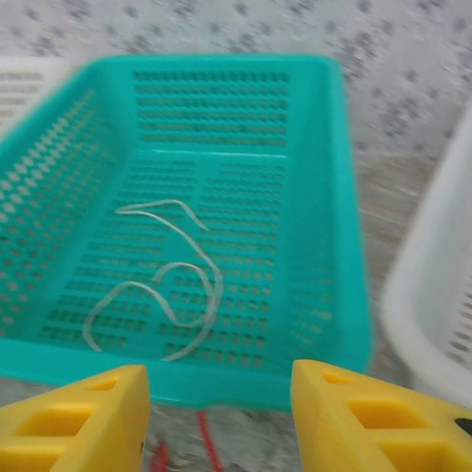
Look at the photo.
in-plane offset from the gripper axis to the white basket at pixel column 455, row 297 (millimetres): right: 174, then down: 86
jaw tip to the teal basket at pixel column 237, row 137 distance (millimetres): 367
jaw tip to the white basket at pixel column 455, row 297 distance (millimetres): 253
